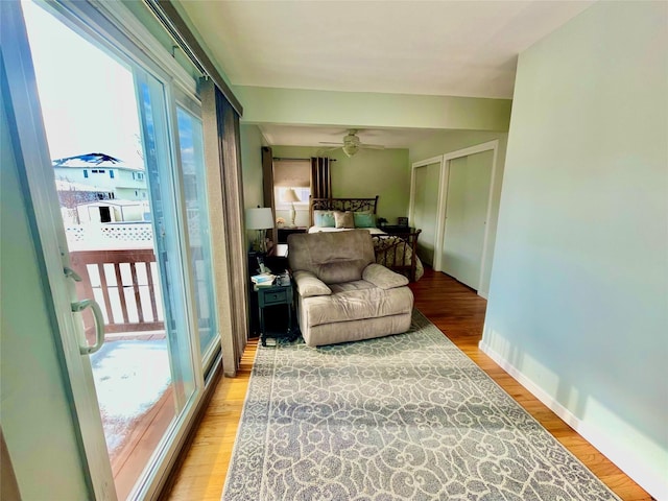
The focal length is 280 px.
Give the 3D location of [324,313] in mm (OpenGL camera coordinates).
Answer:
(-88, -561, -2451)

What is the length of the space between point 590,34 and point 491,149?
2183 millimetres

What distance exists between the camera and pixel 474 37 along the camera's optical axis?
1.80 metres

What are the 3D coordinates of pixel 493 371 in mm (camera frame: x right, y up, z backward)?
(1305, -989, -2264)

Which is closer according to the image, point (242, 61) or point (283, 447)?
point (283, 447)

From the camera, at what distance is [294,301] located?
113 inches

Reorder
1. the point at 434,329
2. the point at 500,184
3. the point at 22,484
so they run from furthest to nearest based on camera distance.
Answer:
the point at 500,184 > the point at 434,329 > the point at 22,484

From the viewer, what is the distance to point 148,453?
1.39 metres

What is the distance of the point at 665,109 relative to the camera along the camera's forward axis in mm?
1252

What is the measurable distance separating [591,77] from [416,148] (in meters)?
4.46

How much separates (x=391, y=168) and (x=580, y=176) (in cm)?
490

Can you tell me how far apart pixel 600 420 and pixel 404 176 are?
5.52 m

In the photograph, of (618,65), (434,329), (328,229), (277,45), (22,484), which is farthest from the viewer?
(328,229)

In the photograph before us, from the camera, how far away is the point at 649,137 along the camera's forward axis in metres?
1.31

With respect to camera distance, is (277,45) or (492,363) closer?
(277,45)

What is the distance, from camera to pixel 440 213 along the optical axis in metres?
4.98

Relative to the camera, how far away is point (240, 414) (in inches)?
70.9

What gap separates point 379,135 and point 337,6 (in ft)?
11.4

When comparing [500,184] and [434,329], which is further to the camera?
[500,184]

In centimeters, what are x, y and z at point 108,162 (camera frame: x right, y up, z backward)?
(-99, 39, -121)

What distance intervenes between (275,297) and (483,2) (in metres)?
2.47

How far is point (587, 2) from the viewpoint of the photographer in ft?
4.97

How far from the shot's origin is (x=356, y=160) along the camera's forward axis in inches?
244
